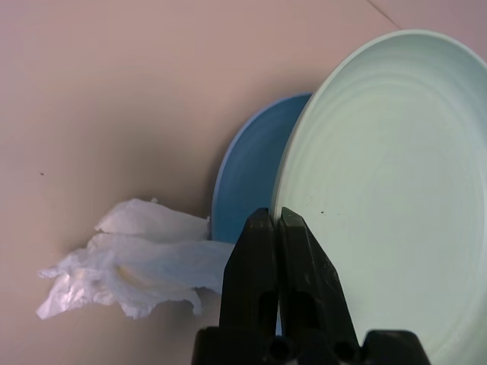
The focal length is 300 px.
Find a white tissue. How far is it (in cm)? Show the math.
Pixel: (129, 265)
Edges: (134, 199), (135, 318)
Size in the image = sqrt((135 - 134)**2 + (318 - 199)**2) = 119 px
Actual size ~ 6.6 cm
Distance = focal length * actual size / size in the image = 300 * 6.6 / 119 = 16.6 cm
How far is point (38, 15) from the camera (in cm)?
17.9
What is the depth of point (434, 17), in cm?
34.9
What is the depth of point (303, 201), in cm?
13.4
